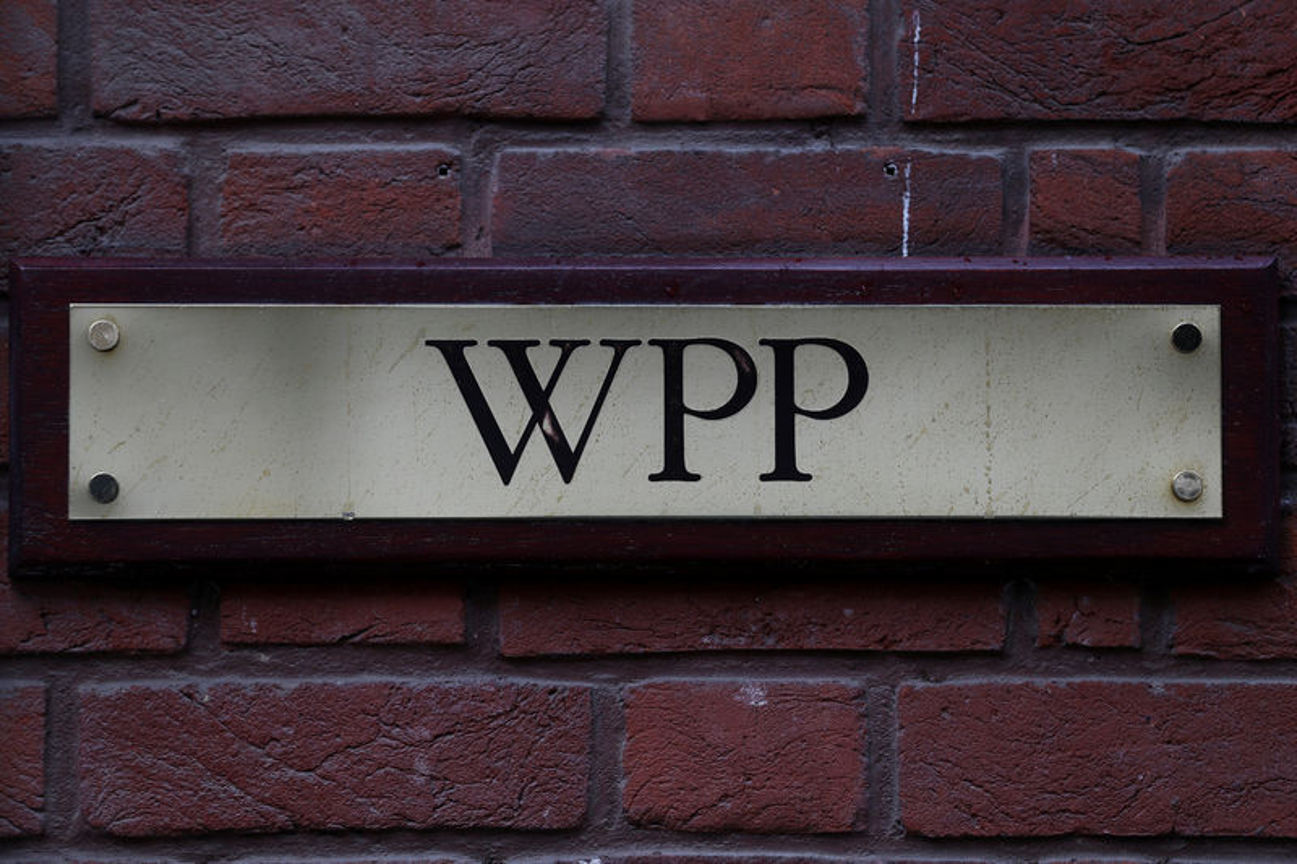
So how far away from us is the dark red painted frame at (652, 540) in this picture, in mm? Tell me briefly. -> The range from the camera to the dark red painted frame at (652, 540) is 630 millimeters.
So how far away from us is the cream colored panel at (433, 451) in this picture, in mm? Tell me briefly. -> The range from the camera to the cream colored panel at (433, 451) is 628 millimeters.
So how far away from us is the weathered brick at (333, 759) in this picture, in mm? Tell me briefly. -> The range from the camera to the weathered brick at (333, 759) is 646 millimeters.
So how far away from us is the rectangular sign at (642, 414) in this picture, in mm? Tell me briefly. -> The range from the camera to the rectangular sign at (642, 414) is 628 millimeters.
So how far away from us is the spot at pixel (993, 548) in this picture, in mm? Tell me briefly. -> The range from the camera to the spot at pixel (993, 548) is 631 millimeters.
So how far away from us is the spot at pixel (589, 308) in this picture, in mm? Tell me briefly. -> The range from the camera to the spot at pixel (589, 308) is 630 millimeters.
